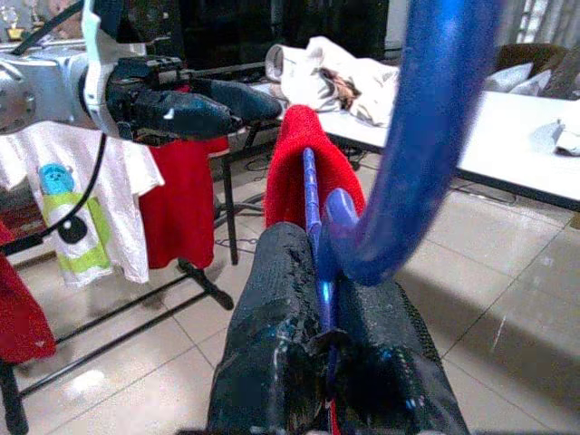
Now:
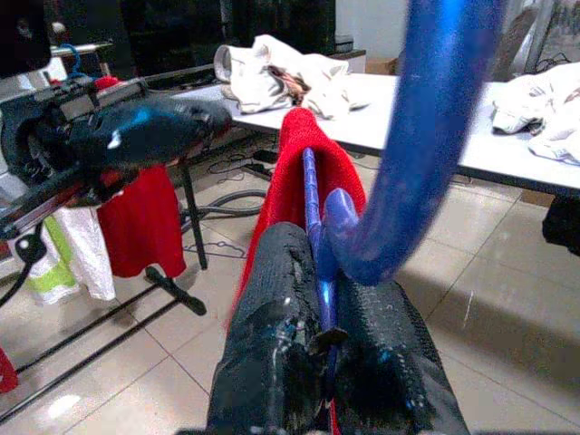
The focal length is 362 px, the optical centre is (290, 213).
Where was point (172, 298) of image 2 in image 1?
[202, 290]
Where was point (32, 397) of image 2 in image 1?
[63, 370]
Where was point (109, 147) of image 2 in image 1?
moved
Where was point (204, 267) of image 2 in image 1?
[234, 263]
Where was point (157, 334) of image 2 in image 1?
[184, 324]
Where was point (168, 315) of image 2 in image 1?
[196, 306]
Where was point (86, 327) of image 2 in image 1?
[119, 309]
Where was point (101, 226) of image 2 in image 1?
[142, 212]
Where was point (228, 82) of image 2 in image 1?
[278, 82]
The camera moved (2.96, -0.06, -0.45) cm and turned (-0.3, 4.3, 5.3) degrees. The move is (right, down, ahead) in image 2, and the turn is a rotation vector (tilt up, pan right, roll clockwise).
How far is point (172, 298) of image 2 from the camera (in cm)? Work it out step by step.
Same point in image 1: (202, 290)
Lens distortion: small
With the camera's turn undone = (202, 290) rotated by (0.3, -4.3, -5.3) degrees = (180, 299)
Shift in x = 180 − 172 = 8 px, too small to triangulate
Estimated depth ≈ 136.7 cm
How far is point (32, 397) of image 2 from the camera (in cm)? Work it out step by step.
Same point in image 1: (63, 370)
Lens distortion: small
With the camera's turn undone = (63, 370) rotated by (0.3, -4.3, -5.3) degrees = (40, 398)
Shift in x = 40 − 32 = 8 px, too small to triangulate
Estimated depth ≈ 105.4 cm
